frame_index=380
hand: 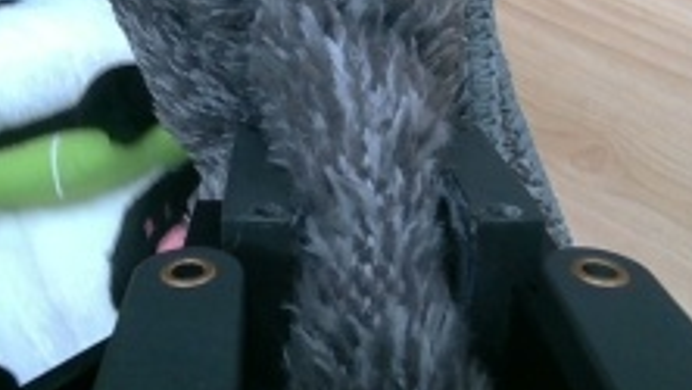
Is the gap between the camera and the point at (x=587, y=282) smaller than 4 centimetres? No
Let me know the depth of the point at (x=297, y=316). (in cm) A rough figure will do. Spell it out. Eight centimetres
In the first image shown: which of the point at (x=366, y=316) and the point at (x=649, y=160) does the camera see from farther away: The point at (x=649, y=160)
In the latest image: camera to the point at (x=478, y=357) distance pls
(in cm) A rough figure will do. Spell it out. Eight centimetres
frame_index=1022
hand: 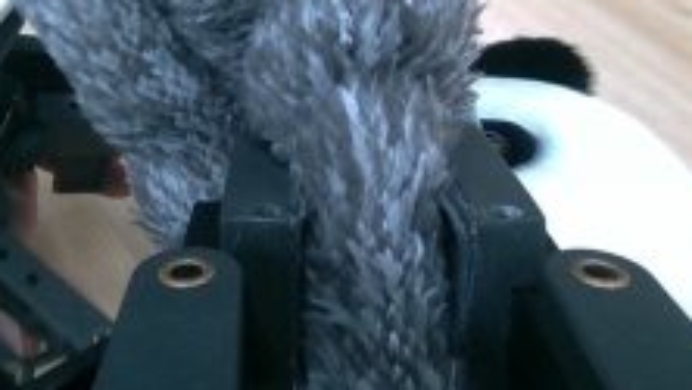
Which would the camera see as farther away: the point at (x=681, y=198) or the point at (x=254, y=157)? The point at (x=681, y=198)
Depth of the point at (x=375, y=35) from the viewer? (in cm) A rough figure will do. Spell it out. Eight centimetres
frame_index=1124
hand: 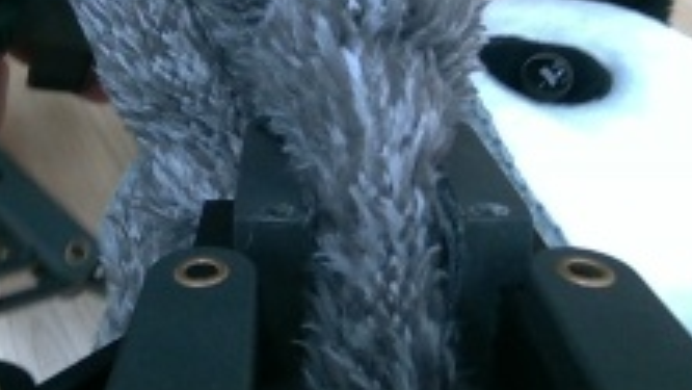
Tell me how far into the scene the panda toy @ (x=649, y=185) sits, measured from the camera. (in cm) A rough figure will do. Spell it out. Twelve centimetres
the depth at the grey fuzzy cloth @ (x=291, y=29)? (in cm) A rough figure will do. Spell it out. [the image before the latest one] Eight centimetres
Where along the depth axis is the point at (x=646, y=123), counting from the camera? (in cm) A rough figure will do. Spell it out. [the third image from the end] Twenty-nine centimetres
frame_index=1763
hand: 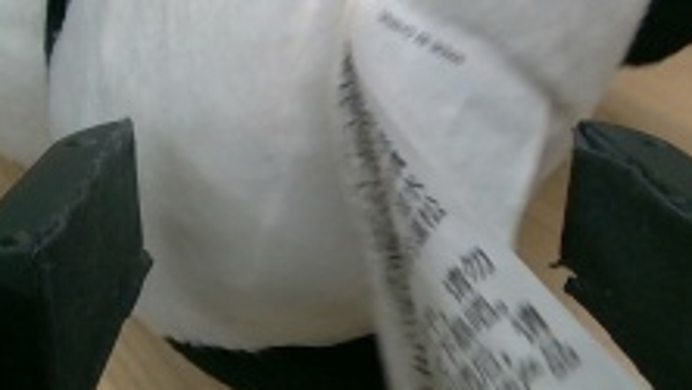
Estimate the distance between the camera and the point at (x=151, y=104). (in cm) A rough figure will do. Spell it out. Thirteen centimetres
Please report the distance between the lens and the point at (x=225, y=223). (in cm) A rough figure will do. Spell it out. Thirteen centimetres
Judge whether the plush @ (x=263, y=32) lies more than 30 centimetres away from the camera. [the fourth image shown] No
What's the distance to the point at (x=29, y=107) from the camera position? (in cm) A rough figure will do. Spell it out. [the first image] Twenty-one centimetres
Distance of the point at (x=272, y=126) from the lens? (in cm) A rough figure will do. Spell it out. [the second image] Eight centimetres
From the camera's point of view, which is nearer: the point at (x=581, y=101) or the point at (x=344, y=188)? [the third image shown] The point at (x=344, y=188)
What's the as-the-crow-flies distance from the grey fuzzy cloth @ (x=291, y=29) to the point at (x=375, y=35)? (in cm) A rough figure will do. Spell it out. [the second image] One centimetre
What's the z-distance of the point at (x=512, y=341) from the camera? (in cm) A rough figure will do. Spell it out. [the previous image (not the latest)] Eight centimetres
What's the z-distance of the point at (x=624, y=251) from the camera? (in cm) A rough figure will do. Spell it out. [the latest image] Nine centimetres
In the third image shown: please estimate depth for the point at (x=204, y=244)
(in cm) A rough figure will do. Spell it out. Eight centimetres
